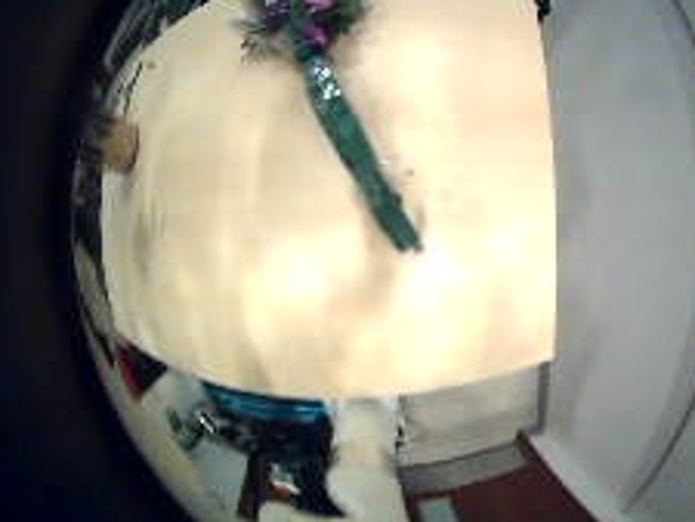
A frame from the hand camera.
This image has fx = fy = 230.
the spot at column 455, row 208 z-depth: 31 cm
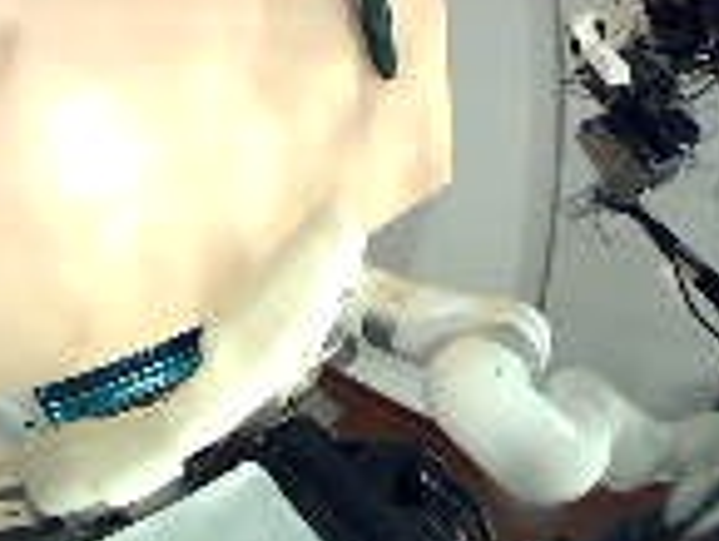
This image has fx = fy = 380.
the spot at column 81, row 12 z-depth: 19 cm
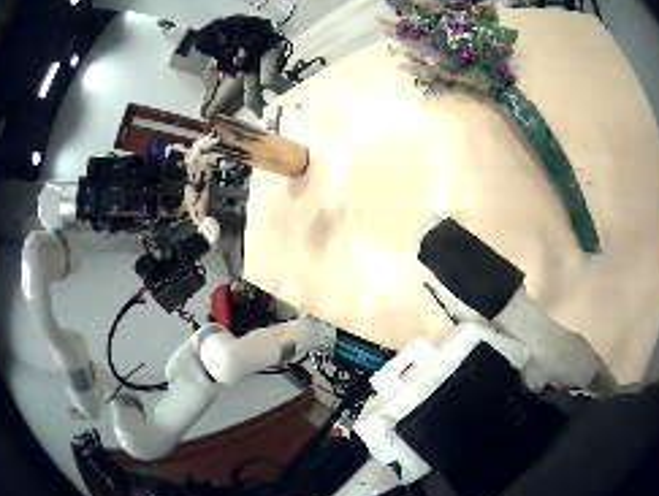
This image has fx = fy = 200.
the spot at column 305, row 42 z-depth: 190 cm
